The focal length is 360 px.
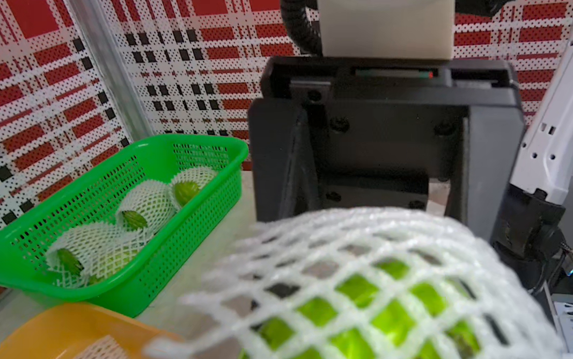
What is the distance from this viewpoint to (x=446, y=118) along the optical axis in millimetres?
124

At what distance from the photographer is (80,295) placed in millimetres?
485

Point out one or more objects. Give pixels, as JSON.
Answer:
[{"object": "white diamond-mesh foam net", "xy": [344, 257]}]

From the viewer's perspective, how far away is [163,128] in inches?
36.58

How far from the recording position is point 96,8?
0.804 m

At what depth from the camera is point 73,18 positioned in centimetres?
79.8

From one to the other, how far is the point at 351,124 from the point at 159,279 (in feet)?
1.648

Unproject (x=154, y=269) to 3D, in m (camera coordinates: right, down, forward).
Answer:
(-0.176, 0.118, 0.554)

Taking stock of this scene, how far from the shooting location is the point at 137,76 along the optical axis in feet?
2.859

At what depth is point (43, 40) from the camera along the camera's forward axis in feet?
2.478

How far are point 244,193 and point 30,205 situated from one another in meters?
0.366

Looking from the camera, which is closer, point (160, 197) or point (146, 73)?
point (160, 197)

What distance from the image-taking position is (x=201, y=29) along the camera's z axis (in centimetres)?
75.8

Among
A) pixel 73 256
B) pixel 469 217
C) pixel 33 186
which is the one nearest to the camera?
pixel 469 217

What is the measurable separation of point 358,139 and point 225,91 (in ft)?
2.308

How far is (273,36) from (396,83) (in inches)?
24.45

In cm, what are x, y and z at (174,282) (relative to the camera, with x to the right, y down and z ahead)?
(-16.2, 14.8, 59.9)

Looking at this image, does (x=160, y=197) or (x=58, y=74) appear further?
(x=58, y=74)
